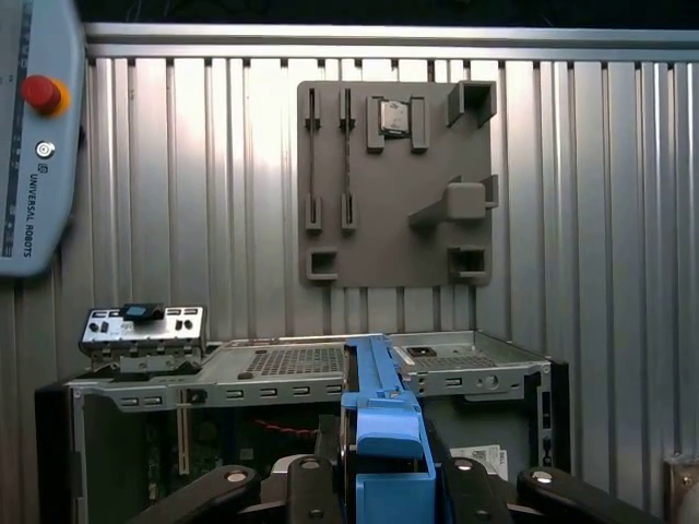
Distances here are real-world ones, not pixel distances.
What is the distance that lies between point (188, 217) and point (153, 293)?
0.09 meters

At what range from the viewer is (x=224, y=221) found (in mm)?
456

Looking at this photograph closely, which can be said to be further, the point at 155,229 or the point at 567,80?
the point at 567,80

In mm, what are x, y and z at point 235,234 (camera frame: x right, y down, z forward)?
(-121, -36, 457)

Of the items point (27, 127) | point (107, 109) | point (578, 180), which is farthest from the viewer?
point (578, 180)

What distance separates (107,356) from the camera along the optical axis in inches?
12.93

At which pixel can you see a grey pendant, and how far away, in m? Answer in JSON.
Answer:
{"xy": [33, 131], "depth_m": 0.409}

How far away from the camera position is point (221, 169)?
1.496 ft

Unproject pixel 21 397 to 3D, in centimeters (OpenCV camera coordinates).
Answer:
(-34.1, 13.5, 44.4)

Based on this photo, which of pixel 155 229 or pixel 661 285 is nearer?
pixel 155 229

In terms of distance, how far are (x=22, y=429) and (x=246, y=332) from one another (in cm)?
25.2

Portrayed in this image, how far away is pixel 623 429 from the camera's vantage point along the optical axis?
483mm

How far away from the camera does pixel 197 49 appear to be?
1.486ft

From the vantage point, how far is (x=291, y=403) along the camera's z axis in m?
0.30

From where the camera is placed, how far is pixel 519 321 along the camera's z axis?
476 mm

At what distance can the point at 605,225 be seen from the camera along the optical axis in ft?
1.58

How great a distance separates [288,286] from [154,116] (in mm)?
228

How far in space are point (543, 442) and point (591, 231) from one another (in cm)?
27.5
